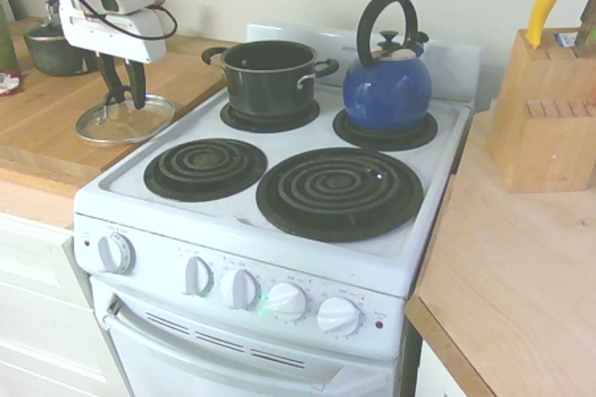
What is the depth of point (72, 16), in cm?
82.5
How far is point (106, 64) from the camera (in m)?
0.858
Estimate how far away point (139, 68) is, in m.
0.834
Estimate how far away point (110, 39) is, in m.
0.802
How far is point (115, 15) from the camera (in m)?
0.755
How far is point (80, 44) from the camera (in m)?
0.848
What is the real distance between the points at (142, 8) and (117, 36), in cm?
6.9
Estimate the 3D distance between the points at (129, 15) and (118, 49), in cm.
7.7
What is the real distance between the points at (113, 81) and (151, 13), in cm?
16.9
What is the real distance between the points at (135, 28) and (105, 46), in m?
0.100
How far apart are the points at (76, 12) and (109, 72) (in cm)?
10.4
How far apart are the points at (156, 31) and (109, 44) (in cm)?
9.3
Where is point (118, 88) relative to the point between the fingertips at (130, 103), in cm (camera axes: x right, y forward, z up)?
-2.0, -0.3, 2.7
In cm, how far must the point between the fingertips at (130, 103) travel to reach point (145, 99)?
3.8
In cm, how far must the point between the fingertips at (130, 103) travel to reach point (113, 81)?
4.6
